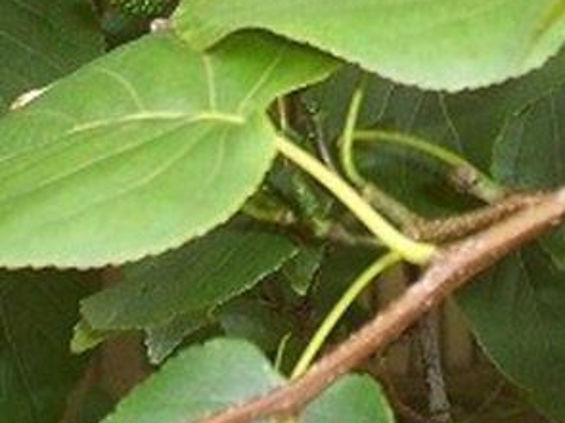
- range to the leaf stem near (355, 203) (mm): 444
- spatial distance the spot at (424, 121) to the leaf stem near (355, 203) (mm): 214
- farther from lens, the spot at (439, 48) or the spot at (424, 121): spot at (424, 121)
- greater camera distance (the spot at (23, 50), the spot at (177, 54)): spot at (23, 50)
